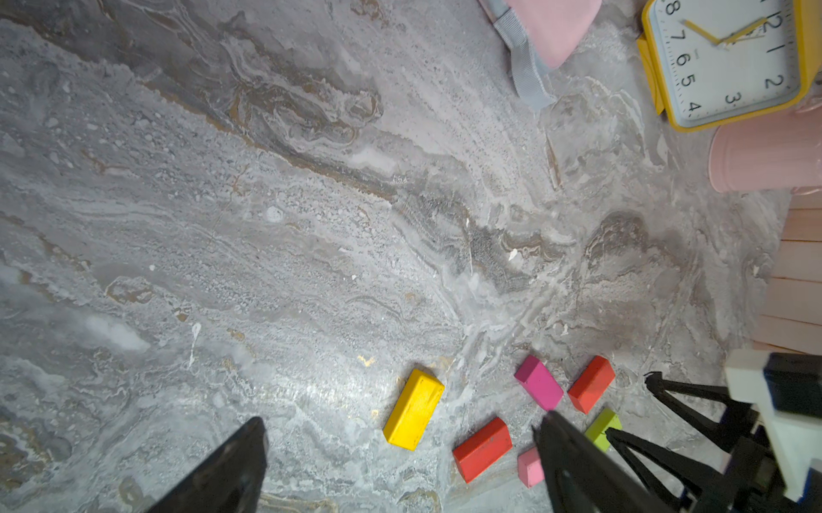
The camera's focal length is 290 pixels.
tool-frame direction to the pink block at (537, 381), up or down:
Down.
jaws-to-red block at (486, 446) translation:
Right by 0.08 m / down by 0.19 m / forward by 0.11 m.
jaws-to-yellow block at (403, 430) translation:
Left by 0.00 m / down by 0.14 m / forward by 0.09 m.
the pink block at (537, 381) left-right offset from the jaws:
Right by 0.14 m.
